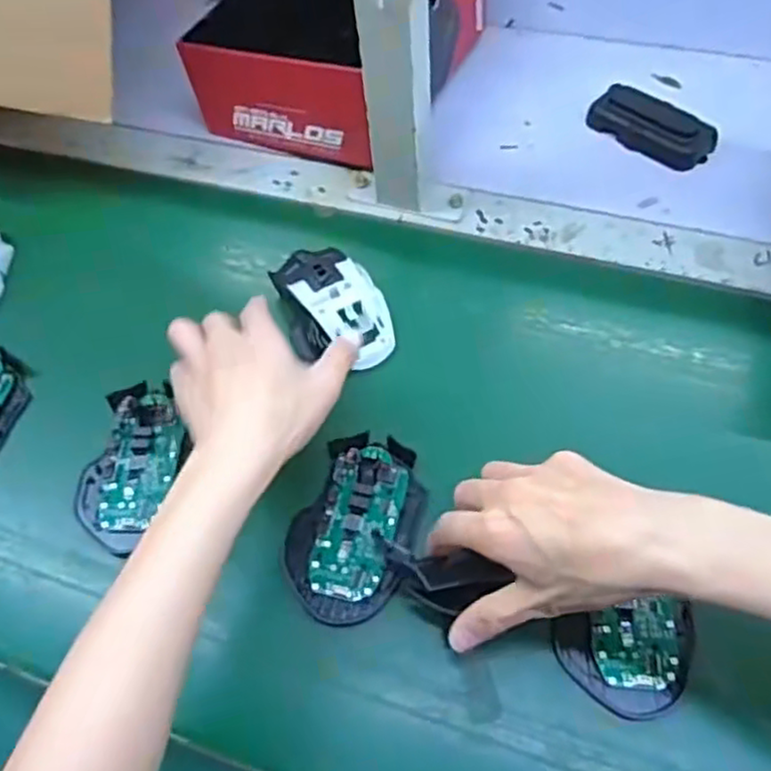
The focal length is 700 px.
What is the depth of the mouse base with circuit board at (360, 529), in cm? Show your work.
Edges: (391, 436), (322, 624)
Real size ≈ 12.2 cm
Apparent size = √((391 − 322)² + (624 − 436)²) = 200 px
Distance = focal length × real size / apparent size = 700 × 12.2 / 200 = 42.7 cm
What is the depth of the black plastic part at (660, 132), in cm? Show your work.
Edges: (594, 101), (710, 154)
Real size ≈ 10.8 cm
Apparent size = √((710 − 594)² + (154 − 101)²) = 128 px
Distance = focal length × real size / apparent size = 700 × 10.8 / 128 = 59.1 cm
